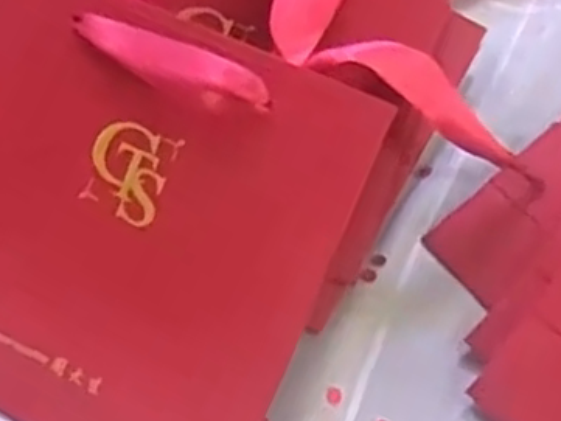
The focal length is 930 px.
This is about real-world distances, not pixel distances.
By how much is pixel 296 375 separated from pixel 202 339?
0.124ft

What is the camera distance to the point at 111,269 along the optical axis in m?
0.296

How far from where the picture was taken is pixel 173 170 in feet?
0.953

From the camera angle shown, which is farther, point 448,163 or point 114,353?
point 448,163

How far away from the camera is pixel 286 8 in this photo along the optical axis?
0.298m

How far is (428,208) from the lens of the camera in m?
0.347

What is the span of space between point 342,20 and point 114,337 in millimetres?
127

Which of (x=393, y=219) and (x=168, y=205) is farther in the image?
(x=393, y=219)

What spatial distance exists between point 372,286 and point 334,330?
2.2cm

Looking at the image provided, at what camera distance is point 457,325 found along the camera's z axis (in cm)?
32.8

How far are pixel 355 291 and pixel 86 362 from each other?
0.310ft

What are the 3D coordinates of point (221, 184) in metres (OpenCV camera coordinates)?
(-0.018, -0.008, 0.287)

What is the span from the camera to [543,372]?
30.5 centimetres

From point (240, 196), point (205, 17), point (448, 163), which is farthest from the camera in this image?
point (448, 163)

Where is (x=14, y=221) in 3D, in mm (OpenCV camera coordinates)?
(-86, 3, 300)

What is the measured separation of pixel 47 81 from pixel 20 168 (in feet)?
0.096

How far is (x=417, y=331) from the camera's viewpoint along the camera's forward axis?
1.067 ft

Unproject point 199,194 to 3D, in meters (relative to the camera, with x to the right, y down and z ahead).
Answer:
(-0.025, -0.005, 0.289)

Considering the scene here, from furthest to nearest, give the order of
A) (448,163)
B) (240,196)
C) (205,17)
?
1. (448,163)
2. (205,17)
3. (240,196)

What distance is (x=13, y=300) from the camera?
0.301 metres

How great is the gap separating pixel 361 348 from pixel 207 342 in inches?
2.27

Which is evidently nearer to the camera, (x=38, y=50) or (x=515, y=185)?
(x=38, y=50)

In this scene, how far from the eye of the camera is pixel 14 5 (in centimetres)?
30.1
